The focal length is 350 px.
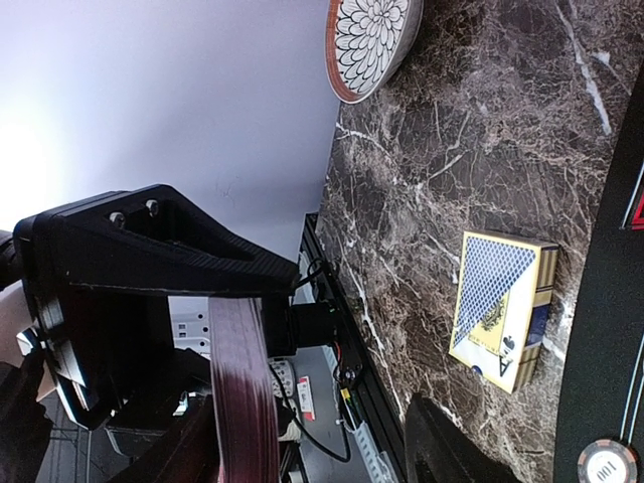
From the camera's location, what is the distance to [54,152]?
16.94 inches

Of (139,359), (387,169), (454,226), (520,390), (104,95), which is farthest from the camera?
(104,95)

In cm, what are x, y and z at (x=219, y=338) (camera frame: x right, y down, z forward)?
(-2.3, 2.4, 8.2)

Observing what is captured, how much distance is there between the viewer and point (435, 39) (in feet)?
0.819

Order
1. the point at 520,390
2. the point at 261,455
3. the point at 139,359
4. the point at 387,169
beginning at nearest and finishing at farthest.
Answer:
1. the point at 261,455
2. the point at 139,359
3. the point at 520,390
4. the point at 387,169

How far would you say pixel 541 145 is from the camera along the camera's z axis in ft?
0.548

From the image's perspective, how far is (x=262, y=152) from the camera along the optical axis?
1.746ft

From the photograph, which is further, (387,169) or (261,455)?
(387,169)

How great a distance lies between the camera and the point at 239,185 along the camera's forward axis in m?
0.562

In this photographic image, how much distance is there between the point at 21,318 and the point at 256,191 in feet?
1.614

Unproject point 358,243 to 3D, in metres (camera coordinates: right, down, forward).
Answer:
(0.057, 0.001, 0.422)

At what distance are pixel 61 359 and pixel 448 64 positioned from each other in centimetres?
31.2

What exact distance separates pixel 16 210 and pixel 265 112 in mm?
489

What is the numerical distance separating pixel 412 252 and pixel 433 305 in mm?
56

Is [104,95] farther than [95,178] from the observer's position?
No

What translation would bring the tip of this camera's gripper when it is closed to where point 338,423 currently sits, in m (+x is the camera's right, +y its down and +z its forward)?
(0.038, 0.215, 0.367)

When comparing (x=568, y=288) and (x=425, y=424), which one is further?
(x=568, y=288)

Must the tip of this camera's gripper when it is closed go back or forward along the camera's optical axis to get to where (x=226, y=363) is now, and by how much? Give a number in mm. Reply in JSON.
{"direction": "back", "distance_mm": 19}

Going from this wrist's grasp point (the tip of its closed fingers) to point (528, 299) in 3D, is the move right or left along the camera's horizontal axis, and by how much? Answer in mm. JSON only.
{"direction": "right", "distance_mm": 118}

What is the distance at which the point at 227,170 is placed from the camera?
54.0 cm

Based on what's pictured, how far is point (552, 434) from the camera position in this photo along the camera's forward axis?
0.151 m

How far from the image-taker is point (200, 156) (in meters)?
0.512

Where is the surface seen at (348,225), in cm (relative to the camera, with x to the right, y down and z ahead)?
(4.7, -2.2, 45.0)

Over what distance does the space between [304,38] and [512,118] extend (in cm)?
35.5

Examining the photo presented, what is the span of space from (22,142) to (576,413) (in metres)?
0.713

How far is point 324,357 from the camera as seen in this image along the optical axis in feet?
1.776

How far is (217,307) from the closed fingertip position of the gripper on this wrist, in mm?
43
